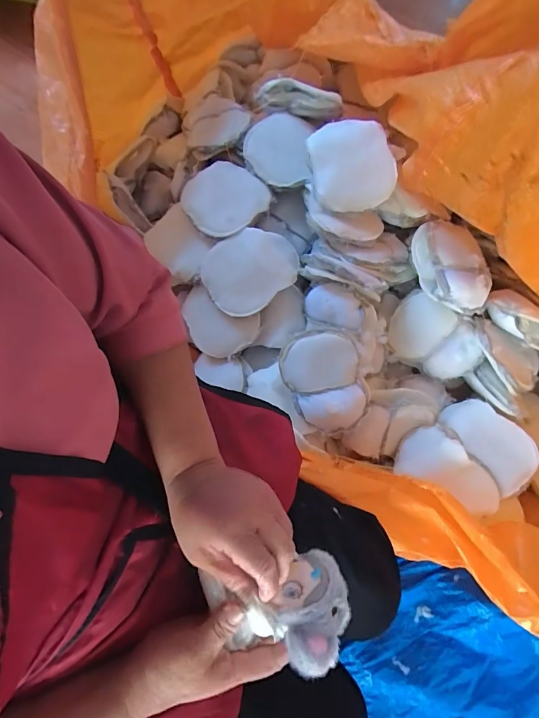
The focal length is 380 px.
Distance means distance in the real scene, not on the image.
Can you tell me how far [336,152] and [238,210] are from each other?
199mm

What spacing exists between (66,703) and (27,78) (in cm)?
144.2

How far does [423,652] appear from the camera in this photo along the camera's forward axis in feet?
2.16

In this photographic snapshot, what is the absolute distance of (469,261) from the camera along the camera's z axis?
26.45 inches

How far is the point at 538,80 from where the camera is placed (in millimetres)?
310

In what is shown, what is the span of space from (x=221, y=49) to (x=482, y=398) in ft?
3.14

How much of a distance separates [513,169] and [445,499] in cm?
46.2

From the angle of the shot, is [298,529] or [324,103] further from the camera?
[324,103]

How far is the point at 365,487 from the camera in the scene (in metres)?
0.58

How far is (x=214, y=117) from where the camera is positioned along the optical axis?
77.6 centimetres

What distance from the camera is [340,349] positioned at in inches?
25.71

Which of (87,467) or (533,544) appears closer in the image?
(87,467)

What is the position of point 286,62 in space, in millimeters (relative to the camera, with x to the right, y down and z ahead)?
(37, -636, 815)

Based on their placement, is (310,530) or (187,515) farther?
(310,530)

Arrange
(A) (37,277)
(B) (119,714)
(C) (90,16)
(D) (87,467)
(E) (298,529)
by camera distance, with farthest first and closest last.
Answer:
(C) (90,16)
(E) (298,529)
(B) (119,714)
(D) (87,467)
(A) (37,277)

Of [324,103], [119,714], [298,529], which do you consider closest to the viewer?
[119,714]

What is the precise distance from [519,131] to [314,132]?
40.2 centimetres

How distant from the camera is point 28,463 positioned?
0.721ft

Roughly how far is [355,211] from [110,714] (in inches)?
28.19

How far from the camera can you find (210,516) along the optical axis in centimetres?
31.2

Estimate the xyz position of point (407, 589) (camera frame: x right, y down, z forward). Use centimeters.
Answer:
(25.7, 42.8, 70.4)

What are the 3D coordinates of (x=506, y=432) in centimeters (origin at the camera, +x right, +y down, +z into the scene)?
(42.0, 13.0, 66.9)

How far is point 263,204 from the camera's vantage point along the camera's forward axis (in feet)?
2.36
